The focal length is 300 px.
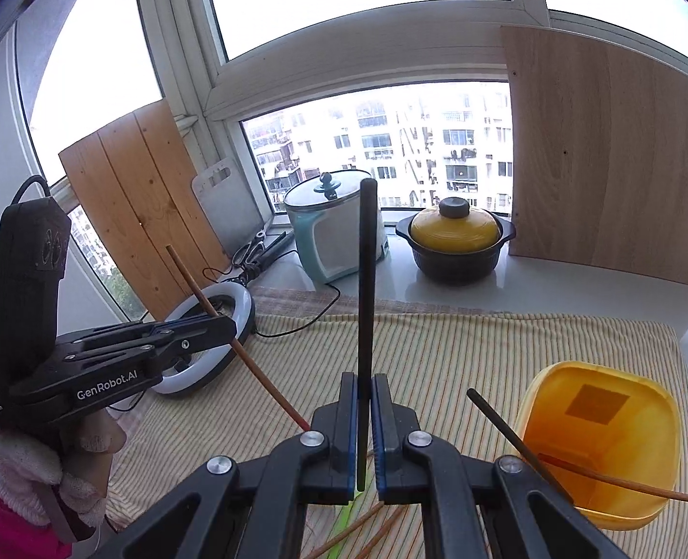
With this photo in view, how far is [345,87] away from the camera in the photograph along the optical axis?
0.483 meters

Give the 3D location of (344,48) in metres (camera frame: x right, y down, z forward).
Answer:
(-0.006, -0.408, 0.407)

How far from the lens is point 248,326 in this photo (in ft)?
1.476

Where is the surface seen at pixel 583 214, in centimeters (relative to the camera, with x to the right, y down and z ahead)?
(40.3, -12.1, 37.7)

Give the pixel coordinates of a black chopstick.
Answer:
(367, 275)

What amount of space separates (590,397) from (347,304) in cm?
37.7

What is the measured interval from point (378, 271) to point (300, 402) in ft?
0.912

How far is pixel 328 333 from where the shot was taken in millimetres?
443

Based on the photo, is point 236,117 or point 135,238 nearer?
point 135,238

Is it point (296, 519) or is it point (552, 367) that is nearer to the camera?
point (296, 519)

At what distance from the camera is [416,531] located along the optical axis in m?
0.204

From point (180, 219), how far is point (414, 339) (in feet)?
1.737

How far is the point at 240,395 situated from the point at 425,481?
38.6 cm

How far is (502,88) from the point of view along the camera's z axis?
39.4cm

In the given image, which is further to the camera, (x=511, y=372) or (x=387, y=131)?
(x=387, y=131)

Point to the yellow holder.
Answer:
(646, 459)

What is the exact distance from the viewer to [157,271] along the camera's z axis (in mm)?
527

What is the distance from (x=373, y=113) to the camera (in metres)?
0.538

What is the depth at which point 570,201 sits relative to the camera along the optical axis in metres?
0.378
